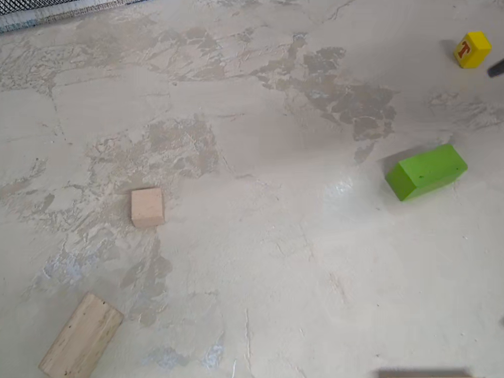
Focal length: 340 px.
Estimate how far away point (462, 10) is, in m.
0.483
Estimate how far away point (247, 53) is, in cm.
45.0
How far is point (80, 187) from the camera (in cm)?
35.5
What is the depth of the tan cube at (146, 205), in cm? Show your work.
Actual size ~ 3.4 cm
Opposite edges: (145, 189), (148, 226)
Size in pixels = sqrt((148 - 145)**2 + (226 - 189)**2) = 37 px
Distance = focal length * actual size / size in pixels = 340 * 3.4 / 37 = 31.2 cm
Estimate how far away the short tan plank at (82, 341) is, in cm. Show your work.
Actual size ~ 3.5 cm
Opposite edges: (62, 329), (101, 354)
Size in pixels = sqrt((101 - 62)**2 + (354 - 329)**2) = 46 px
Distance = focal length * actual size / size in pixels = 340 * 3.5 / 46 = 25.9 cm
